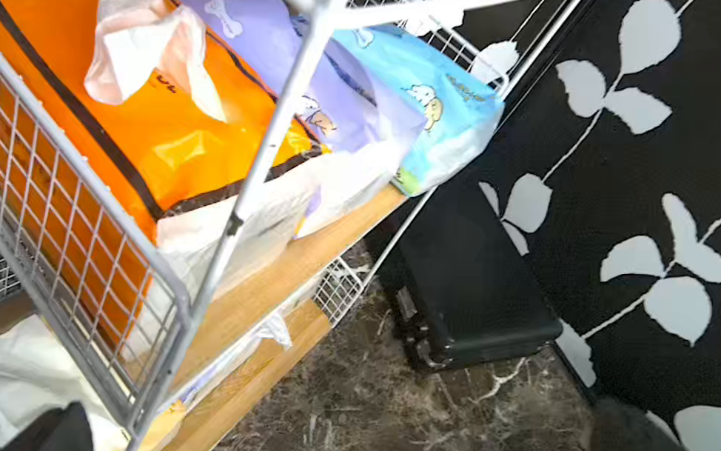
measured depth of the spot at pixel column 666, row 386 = 714 mm
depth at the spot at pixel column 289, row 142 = 200 mm
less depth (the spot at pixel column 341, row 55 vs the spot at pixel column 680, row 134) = The spot at pixel column 341, row 55
